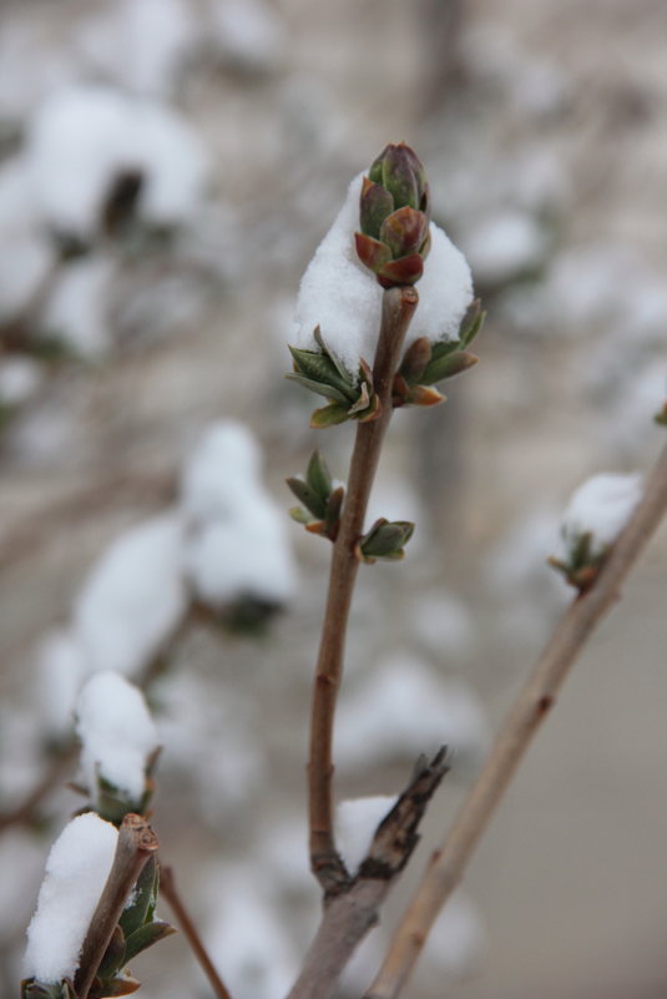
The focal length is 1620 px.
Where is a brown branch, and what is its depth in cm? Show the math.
Position in the image: (343, 588)
Edges: (323, 887), (393, 288)
Span in the image = √((393 − 323)² + (887 − 288)²) = 603 px
True span ≈ 7.1 cm
Distance = focal length × true span / span in the image = 1620 × 7.1 / 603 = 19.1 cm
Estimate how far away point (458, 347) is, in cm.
19.0
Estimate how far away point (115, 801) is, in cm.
21.6
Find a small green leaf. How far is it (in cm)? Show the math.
Position in the image: (141, 899)
Edges: (126, 962), (155, 859)
Span in the image = √((155 − 126)² + (962 − 859)²) = 107 px
True span ≈ 1.2 cm
Distance = focal length × true span / span in the image = 1620 × 1.2 / 107 = 18.2 cm
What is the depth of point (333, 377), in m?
0.182
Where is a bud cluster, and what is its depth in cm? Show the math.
Position in the image: (394, 217)
Edges: (393, 287), (399, 142)
Span in the image = √((399 − 393)² + (287 − 142)²) = 145 px
True span ≈ 1.5 cm
Distance = focal length × true span / span in the image = 1620 × 1.5 / 145 = 16.8 cm
